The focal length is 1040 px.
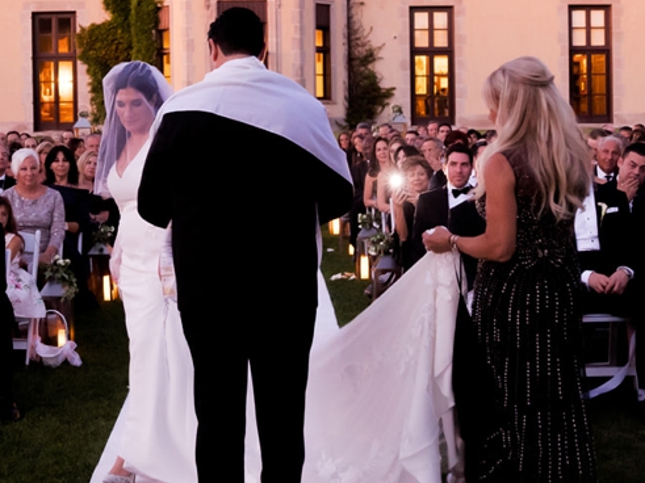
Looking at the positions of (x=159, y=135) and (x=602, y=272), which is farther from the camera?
(x=602, y=272)

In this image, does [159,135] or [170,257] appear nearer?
[159,135]

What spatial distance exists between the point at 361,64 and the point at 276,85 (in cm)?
2279

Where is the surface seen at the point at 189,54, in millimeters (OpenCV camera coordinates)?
(-3152, -4436, 24089)

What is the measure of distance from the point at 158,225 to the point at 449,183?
12.3 ft

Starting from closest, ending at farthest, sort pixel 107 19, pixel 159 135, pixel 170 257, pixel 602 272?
pixel 159 135, pixel 170 257, pixel 602 272, pixel 107 19

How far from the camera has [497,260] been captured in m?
3.99

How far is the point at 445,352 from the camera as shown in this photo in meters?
4.36

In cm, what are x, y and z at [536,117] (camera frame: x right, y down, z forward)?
(77, -45, 378)

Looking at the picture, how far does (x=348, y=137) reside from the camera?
77.2ft

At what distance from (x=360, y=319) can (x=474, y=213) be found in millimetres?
757

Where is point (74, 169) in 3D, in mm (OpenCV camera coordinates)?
(-2716, -781, 11124)

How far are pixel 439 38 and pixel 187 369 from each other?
75.8 feet

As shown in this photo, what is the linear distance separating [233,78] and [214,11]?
835 inches

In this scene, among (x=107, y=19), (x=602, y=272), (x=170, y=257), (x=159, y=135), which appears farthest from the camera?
(x=107, y=19)

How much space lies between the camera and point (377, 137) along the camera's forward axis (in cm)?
1400

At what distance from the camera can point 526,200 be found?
3.91m

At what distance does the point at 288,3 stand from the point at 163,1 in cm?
316

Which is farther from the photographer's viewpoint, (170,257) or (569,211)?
(170,257)

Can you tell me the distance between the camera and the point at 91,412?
20.6 ft

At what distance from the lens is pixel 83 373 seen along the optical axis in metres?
7.27

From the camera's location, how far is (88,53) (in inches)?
999

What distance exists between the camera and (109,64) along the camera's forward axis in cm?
2494
